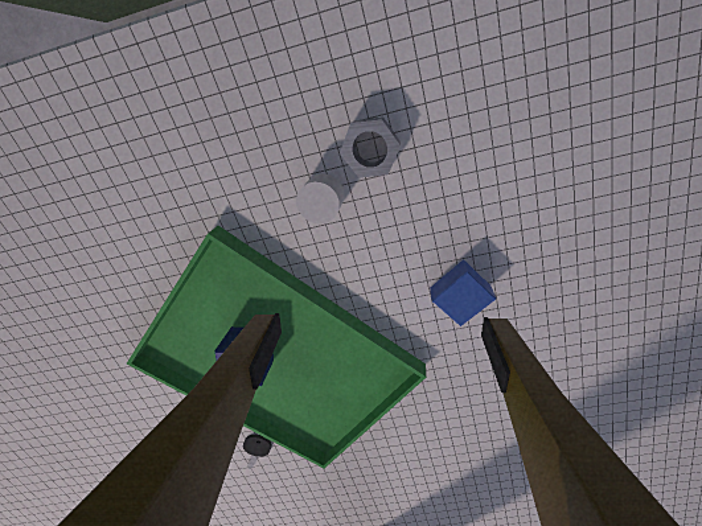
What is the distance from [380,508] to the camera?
40.0 cm

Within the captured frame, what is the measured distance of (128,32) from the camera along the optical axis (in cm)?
23.2

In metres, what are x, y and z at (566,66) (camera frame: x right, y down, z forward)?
(0.125, -0.114, 0.205)

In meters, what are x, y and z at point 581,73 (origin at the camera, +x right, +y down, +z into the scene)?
(0.135, -0.111, 0.205)

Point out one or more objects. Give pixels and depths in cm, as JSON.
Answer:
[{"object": "key", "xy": [257, 447], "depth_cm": 37.3}, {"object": "tray", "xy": [310, 356], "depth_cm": 31.7}, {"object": "cap", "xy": [320, 198], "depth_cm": 23.6}, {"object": "block", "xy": [462, 294], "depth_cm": 25.4}, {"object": "nut", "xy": [357, 159], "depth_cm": 23.3}]

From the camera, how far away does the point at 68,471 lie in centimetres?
42.5

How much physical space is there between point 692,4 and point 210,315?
0.367 meters

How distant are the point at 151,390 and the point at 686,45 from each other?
46.6 centimetres

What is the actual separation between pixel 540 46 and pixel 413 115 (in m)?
0.080

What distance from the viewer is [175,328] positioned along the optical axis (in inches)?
12.63

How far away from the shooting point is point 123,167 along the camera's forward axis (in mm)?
269

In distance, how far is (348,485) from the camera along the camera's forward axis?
1.277 ft

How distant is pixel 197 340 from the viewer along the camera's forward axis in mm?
323

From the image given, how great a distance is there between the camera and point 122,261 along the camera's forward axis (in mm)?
302

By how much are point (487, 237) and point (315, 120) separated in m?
0.138
